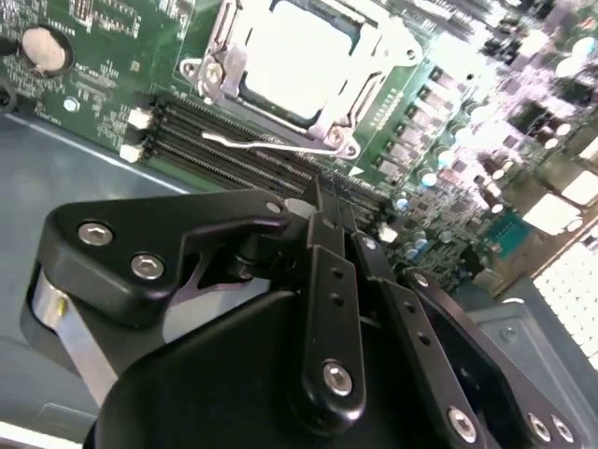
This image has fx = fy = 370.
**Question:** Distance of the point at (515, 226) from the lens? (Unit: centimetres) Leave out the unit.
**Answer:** 21.7

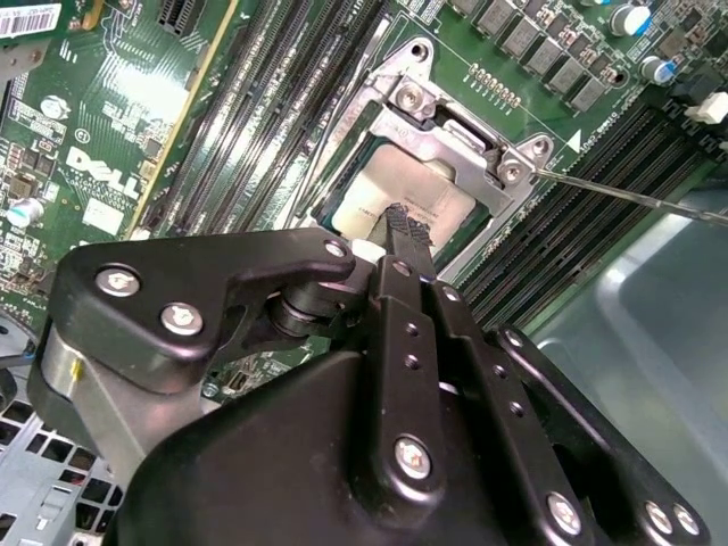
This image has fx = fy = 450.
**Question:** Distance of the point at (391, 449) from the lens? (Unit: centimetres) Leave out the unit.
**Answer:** 6.2

